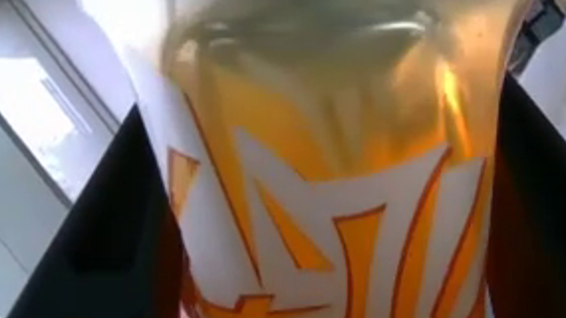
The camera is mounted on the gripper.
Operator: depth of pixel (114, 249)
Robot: Close to 8.9cm.
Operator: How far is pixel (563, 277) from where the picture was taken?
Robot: Depth: 8.1cm.
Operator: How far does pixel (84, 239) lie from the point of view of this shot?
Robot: About 8.8cm.
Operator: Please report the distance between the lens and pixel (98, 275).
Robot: 8.3cm.
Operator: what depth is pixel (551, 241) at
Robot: About 8.7cm from the camera.
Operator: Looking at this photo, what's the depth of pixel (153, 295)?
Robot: Its depth is about 8.2cm.
